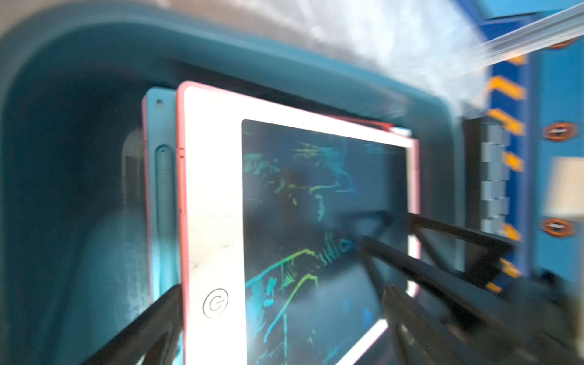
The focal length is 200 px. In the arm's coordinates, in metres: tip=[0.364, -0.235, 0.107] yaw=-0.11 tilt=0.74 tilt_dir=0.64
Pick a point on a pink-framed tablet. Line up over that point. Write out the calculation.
Pink-framed tablet: at (283, 170)
Going straight down, the gripper lands at: (262, 275)
Error right in the picture: about 0.018 m
Error up in the picture: about 0.055 m
Picture right, in the arm's axes = (cos(yaw), sin(yaw)) = (cos(-0.11), sin(-0.11)) = (0.994, -0.110)
Picture up, in the arm's axes = (-sin(yaw), cos(yaw)) = (0.110, 0.994)
Move = error right * picture right + error up * picture up = 0.018 * (0.994, -0.110) + 0.055 * (0.110, 0.994) = (0.024, 0.053) m
Target = tip + move = (0.364, -0.235) + (0.024, 0.053) = (0.388, -0.182) m
Distance to move = sqrt(0.024^2 + 0.053^2) = 0.058 m
Lined up before the move (within 0.02 m)? 0.058 >= 0.02, so no
